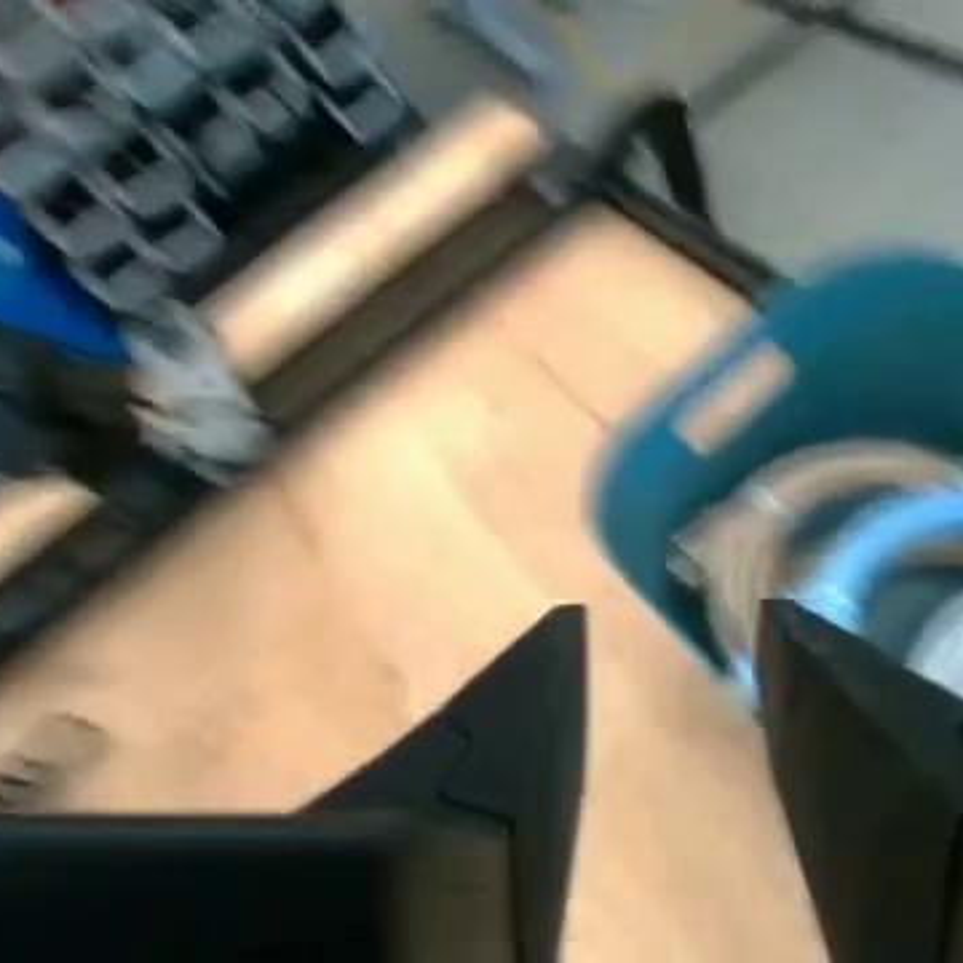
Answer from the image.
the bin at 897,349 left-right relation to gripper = right
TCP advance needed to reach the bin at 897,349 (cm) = 30
